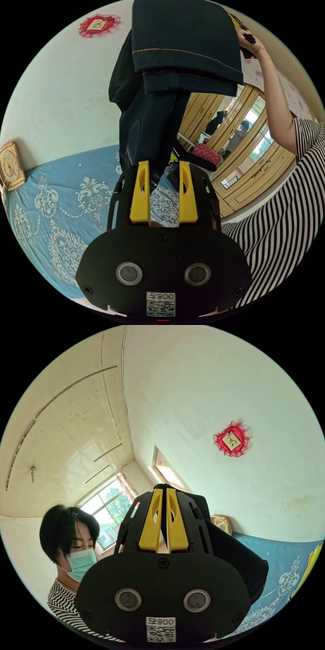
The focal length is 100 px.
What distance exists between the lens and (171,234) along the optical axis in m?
0.048

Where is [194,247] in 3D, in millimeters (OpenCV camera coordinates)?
(17, 47, 40)

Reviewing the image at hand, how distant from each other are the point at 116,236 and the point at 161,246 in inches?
1.10

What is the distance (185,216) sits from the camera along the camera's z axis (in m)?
0.064

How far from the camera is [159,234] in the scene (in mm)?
48

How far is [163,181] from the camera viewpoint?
2.203 ft

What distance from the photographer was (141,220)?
62 mm

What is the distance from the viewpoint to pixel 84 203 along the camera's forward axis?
14.88 inches

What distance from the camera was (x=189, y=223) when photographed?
2.38 inches

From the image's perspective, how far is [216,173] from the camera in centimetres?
108.0

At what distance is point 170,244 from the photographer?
4.3 cm

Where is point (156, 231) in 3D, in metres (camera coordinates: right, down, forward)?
(-0.004, 0.040, 0.050)

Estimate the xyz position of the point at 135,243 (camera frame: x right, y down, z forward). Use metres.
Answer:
(-0.017, 0.046, 0.043)
